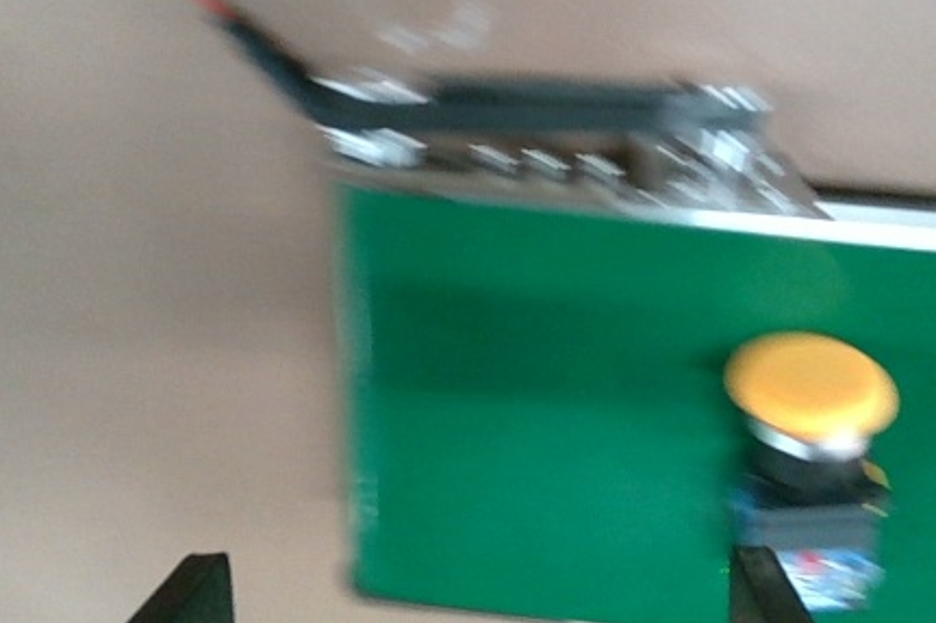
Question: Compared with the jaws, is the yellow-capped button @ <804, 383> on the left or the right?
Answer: right

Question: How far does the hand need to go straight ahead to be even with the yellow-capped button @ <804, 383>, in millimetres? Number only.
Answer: 70

